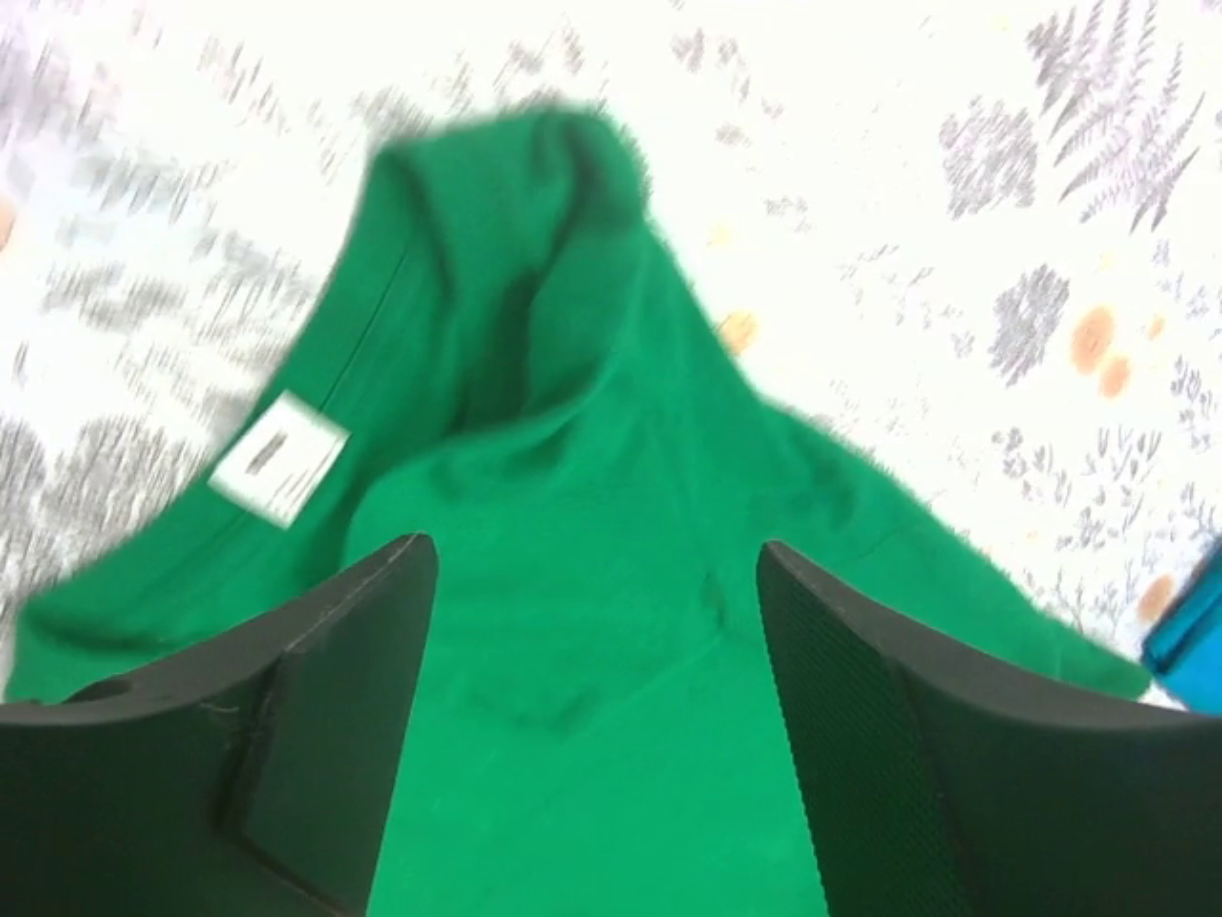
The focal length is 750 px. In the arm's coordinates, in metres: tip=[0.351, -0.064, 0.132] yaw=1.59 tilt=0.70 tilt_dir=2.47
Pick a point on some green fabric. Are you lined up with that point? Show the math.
Green fabric: pixel (527, 377)
Going straight down, the gripper lands at: (428, 413)
Error right in the picture ≈ 0.025 m
Error up in the picture ≈ 0.014 m
Picture right, in the arm's axes = (cos(yaw), sin(yaw)) = (cos(1.59), sin(1.59)) = (-0.019, 1.000)
Picture up, in the arm's axes = (-sin(yaw), cos(yaw)) = (-1.000, -0.019)
Move = error right · picture right + error up · picture up = 0.025 · (-0.019, 1.000) + 0.014 · (-1.000, -0.019) = (-0.014, 0.025) m
Target = tip + move = (0.351, -0.064) + (-0.014, 0.025) = (0.337, -0.039) m
Length of the move = √((-0.014)² + 0.025²) = 0.029 m
Lined up (within 0.02 m)? 0.029 ≥ 0.02, so no
